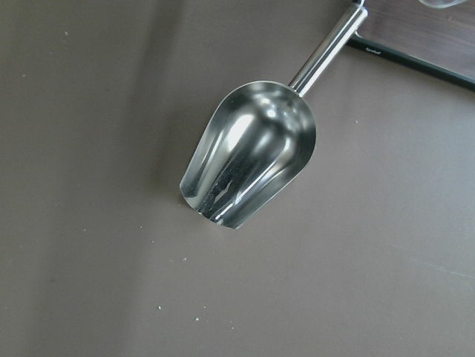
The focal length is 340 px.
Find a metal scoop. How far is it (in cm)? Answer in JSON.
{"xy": [256, 144], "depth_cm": 32.8}
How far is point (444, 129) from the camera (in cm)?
37.2
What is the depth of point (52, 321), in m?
0.34
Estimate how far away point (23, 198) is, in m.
0.33
